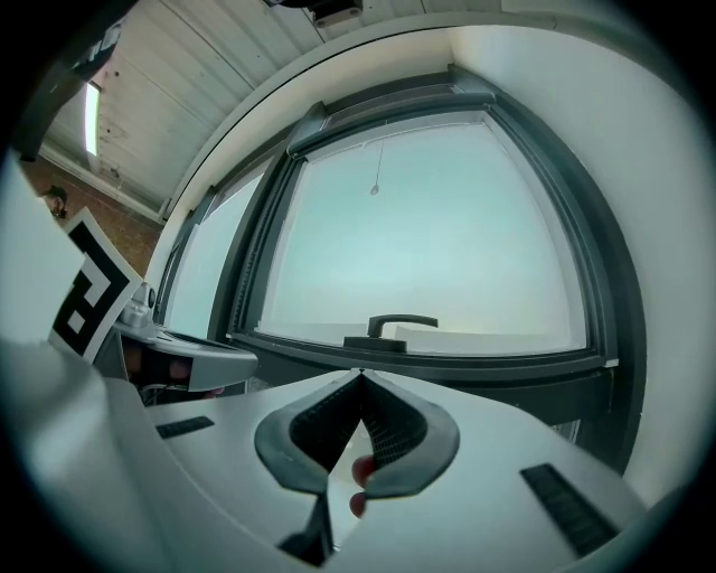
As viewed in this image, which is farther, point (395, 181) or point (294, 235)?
point (294, 235)

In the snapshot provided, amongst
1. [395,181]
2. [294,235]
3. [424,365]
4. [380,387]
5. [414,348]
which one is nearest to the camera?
[380,387]

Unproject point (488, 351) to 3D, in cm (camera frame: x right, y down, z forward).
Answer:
(22.0, 11.1, 24.1)

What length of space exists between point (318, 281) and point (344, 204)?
25.4cm

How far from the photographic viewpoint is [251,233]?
49.2 centimetres

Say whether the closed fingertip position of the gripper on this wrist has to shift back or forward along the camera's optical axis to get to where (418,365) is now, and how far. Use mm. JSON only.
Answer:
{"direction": "forward", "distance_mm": 117}

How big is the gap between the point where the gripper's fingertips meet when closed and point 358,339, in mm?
196

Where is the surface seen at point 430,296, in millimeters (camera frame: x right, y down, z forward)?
(134, 16, 312)

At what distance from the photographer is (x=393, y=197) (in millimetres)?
421

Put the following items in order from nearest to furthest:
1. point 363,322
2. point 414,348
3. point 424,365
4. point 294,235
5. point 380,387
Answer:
point 380,387, point 424,365, point 414,348, point 363,322, point 294,235

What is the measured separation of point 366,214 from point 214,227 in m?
1.303

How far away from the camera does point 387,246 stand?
381 mm

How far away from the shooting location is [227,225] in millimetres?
852

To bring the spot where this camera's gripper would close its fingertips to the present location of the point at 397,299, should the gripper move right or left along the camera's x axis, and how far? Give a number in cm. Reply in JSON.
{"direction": "right", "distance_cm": 8.1}

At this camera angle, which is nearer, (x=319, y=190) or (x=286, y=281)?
(x=286, y=281)

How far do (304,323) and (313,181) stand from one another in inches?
21.94

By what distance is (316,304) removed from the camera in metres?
0.411

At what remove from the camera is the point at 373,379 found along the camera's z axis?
0.306 ft

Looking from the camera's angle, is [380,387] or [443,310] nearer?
[380,387]

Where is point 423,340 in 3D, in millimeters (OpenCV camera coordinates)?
(114, 97, 289)

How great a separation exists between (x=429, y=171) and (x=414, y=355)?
47.4 centimetres

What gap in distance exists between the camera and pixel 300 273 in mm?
466

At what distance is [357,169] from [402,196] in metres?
0.239

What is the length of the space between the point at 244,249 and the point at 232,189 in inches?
58.35

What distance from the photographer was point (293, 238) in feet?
1.737

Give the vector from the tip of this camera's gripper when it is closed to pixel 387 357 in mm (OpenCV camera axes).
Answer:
(48, 55, 142)

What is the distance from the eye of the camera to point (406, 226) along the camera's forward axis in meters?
0.378
